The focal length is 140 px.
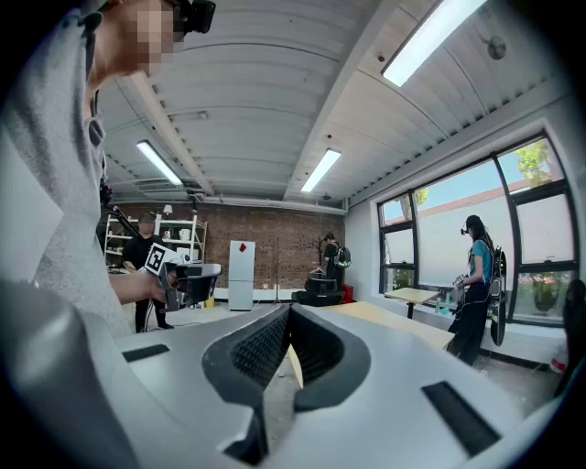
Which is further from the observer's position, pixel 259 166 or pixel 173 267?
pixel 259 166

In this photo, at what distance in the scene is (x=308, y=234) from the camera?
3.50 meters

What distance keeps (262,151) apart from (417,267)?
10.448ft

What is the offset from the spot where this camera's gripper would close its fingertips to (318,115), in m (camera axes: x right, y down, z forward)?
(0.259, -1.277, 1.030)

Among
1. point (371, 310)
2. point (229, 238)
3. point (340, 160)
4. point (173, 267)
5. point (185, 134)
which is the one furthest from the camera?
point (229, 238)

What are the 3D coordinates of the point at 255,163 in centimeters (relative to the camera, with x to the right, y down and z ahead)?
(-63.6, -126.0, 218.3)

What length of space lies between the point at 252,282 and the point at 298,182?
2219 mm

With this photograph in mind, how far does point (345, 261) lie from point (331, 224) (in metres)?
1.46

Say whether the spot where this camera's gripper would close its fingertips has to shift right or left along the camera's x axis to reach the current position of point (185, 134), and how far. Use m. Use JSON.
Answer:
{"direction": "left", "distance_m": 1.456}

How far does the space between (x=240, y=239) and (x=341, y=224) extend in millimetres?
2677

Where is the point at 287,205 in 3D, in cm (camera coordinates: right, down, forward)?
(-11.7, -71.1, 309.8)

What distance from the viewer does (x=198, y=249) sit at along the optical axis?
8.973 feet

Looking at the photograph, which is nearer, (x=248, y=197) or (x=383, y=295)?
(x=383, y=295)

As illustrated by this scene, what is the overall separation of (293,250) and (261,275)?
960 mm

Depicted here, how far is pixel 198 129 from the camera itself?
1.33 m

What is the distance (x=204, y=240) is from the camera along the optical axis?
2841 millimetres

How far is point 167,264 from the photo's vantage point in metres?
0.24

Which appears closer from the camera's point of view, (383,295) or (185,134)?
(185,134)

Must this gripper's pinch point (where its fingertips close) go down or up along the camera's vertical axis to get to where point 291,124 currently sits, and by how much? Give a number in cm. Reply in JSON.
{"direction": "up", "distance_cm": 140.4}

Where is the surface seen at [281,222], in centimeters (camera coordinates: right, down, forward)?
(-28.3, -36.6, 338.0)

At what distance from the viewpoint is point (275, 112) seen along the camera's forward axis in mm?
1230

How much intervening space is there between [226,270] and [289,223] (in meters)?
1.85

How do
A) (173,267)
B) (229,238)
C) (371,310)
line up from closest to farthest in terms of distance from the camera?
(173,267)
(371,310)
(229,238)

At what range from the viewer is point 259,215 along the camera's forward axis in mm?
3270

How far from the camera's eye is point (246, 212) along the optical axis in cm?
320.6

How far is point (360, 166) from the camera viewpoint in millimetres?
2109

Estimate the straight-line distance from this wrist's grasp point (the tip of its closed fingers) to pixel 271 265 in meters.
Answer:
3.21
